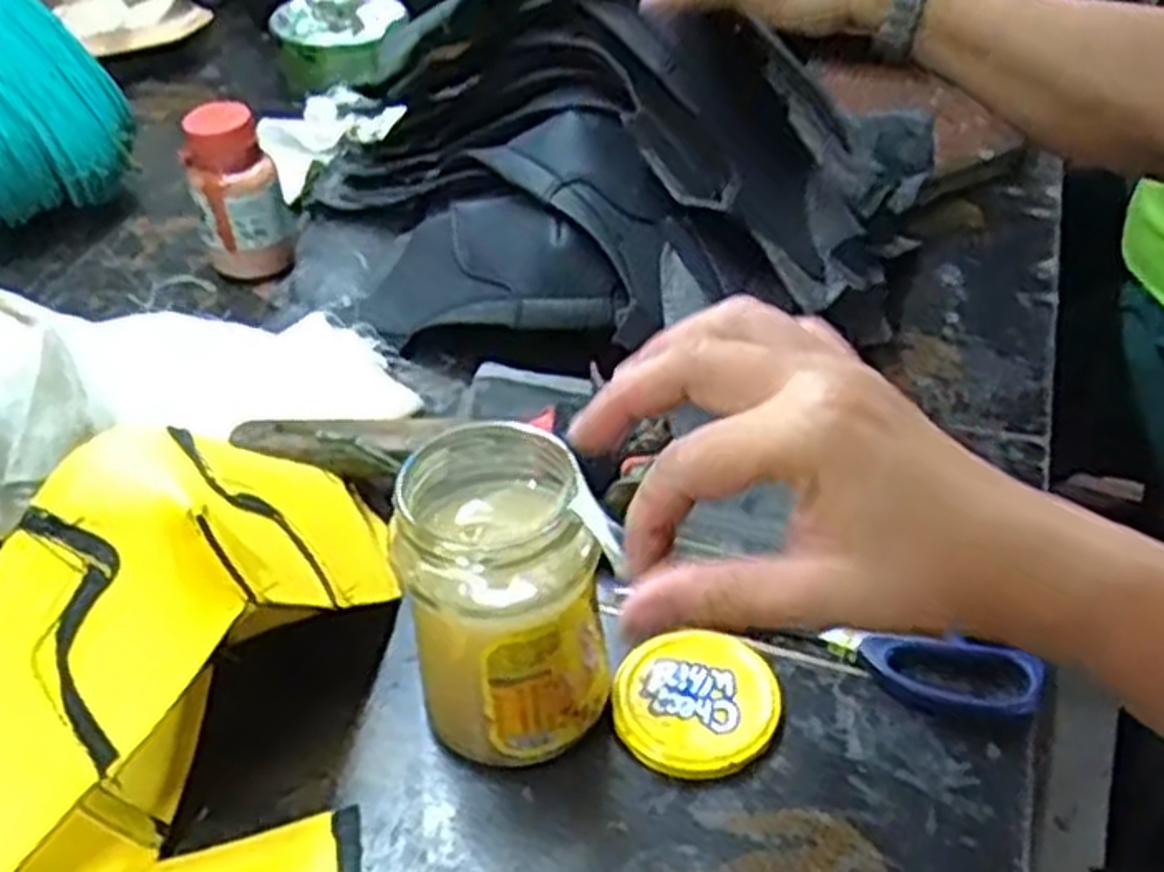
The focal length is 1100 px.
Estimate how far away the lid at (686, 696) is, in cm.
47.9
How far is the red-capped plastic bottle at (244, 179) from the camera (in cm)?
67.9
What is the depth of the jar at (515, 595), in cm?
44.4
